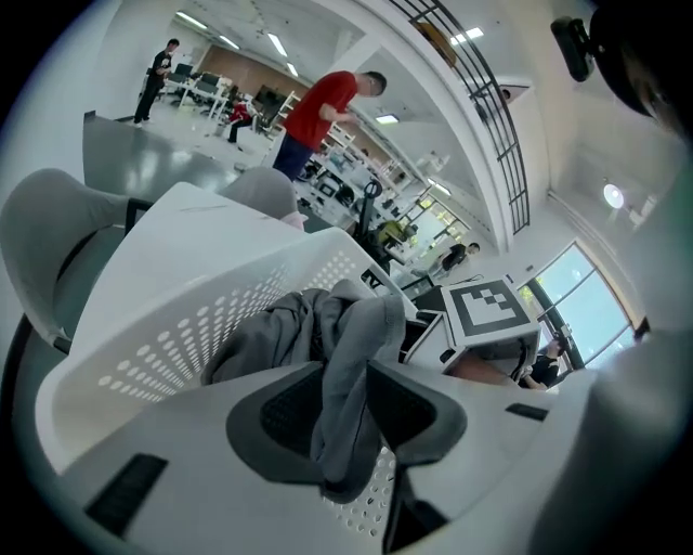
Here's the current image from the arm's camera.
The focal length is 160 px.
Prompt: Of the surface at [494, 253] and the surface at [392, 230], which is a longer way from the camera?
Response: surface at [494, 253]

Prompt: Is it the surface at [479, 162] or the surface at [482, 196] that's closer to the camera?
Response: surface at [479, 162]

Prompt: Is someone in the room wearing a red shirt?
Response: Yes, a person in the room is wearing a red shirt.

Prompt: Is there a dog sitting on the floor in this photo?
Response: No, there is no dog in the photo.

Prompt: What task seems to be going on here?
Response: Handling laundry with a basket

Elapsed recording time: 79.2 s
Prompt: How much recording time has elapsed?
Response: 79.2 s

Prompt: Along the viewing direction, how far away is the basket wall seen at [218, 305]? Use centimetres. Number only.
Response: 12

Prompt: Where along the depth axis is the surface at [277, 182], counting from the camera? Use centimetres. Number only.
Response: 70

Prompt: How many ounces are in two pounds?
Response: There are 32 ounces in two pounds.

